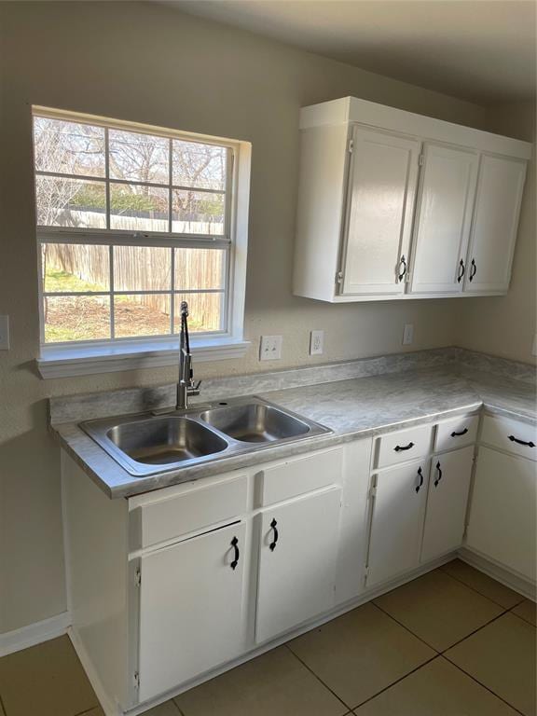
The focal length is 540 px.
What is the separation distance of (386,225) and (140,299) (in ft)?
3.68

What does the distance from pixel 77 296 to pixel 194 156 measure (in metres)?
0.75

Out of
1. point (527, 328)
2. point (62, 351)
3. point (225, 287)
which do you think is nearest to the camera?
point (62, 351)

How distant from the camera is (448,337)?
3.37 m

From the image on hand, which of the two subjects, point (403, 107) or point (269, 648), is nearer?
point (269, 648)

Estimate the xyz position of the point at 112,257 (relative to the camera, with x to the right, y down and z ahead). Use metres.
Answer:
(-0.61, -0.39, 2.12)

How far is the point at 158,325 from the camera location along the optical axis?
2.31m

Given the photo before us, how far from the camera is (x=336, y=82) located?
2439 millimetres

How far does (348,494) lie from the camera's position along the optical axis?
2.20 meters

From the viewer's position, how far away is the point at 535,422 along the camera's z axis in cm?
241

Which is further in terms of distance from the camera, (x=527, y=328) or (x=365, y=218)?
(x=527, y=328)

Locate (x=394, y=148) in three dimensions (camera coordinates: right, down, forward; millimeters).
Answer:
(544, -902, 2324)

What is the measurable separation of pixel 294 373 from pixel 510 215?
1487 mm

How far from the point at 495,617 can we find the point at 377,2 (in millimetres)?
2529

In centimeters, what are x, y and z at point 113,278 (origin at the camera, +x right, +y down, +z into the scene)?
(-62, -32, 214)

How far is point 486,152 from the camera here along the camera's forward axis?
2.69 metres

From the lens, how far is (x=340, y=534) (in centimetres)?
221

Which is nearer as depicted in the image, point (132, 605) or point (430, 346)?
point (132, 605)

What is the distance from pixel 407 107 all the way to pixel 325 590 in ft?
7.57

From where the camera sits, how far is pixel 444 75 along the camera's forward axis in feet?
8.32

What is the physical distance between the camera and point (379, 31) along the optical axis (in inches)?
80.4

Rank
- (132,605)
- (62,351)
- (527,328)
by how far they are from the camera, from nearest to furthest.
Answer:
(132,605), (62,351), (527,328)

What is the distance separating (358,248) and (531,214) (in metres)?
1.25
